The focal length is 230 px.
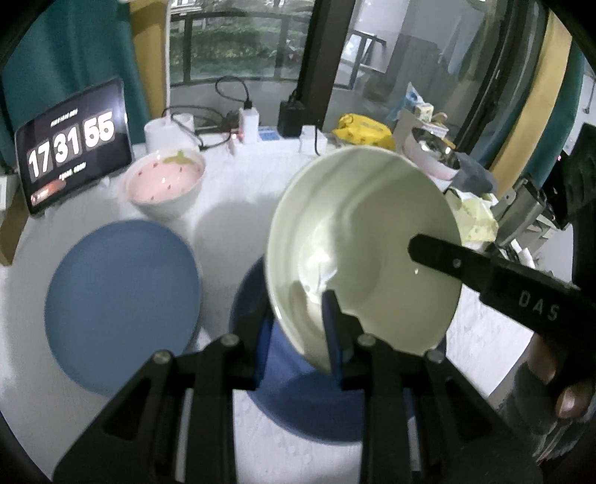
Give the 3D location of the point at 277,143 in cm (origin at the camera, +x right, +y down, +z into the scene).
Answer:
(-3.5, -17.9, 39.5)

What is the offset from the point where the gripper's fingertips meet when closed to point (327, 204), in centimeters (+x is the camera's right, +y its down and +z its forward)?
(2.1, -5.8, 1.7)

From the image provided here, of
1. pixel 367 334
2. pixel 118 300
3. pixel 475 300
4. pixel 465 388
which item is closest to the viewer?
pixel 465 388

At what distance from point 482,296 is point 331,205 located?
106 millimetres

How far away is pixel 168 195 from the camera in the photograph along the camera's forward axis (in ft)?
0.968

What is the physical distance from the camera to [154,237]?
22.3 centimetres

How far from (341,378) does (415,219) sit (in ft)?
0.378

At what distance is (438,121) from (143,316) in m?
0.670

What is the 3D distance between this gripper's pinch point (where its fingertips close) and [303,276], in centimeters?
2.3

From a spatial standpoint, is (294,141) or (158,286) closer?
(158,286)

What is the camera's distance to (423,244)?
0.129 meters

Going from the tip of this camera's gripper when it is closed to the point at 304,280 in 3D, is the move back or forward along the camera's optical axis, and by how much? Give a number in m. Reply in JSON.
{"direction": "forward", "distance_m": 0.020}

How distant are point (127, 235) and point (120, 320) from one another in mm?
99

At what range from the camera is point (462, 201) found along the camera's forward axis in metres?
0.321

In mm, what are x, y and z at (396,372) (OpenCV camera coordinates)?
(32, 42, 58)

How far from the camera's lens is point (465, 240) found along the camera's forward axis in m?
0.317

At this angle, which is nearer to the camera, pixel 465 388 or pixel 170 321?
pixel 465 388

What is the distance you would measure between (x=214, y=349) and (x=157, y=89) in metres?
0.432

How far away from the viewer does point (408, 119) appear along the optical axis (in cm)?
43.7

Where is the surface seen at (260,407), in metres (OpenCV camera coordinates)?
(-0.021, 0.097, 0.105)

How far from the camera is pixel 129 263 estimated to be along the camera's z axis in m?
0.208

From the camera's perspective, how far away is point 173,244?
220mm

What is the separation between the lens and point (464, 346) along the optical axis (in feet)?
0.715

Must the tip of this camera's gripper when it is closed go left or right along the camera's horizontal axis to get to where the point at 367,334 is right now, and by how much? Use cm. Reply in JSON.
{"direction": "right", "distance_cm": 2.7}

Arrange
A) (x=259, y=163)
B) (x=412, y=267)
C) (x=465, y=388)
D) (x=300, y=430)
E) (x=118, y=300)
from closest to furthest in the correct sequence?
(x=465, y=388), (x=300, y=430), (x=412, y=267), (x=118, y=300), (x=259, y=163)

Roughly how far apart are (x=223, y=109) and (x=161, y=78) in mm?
236

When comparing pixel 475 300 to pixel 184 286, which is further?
pixel 475 300
